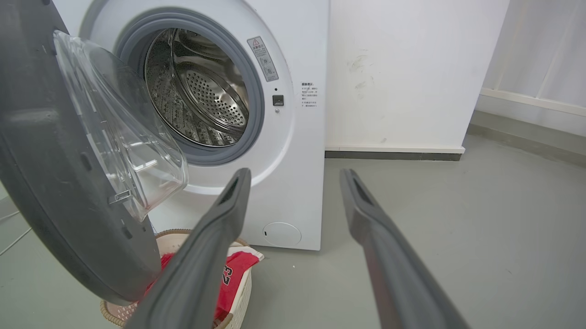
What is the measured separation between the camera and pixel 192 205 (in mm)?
641

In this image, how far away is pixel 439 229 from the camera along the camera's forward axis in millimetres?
763

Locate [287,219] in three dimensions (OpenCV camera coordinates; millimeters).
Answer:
(-8, 156, 622)

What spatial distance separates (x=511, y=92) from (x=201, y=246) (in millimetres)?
1869

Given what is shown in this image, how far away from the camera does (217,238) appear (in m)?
0.08

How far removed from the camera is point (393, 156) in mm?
1130

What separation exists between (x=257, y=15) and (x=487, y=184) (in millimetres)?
1120

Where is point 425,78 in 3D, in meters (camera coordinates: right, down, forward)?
(0.566, -0.352, 0.929)

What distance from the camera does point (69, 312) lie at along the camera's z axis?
22.54 inches

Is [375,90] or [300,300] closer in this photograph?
[300,300]

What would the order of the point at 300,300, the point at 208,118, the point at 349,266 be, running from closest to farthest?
the point at 300,300
the point at 349,266
the point at 208,118

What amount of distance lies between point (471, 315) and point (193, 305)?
74.1cm

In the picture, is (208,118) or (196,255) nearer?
(196,255)

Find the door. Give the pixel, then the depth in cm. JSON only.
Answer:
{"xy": [46, 160], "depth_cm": 15.5}

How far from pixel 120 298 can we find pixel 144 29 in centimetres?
45.8

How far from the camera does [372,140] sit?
3.602ft

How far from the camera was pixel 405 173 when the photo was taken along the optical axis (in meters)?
1.04

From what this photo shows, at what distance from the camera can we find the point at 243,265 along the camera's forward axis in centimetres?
49.6
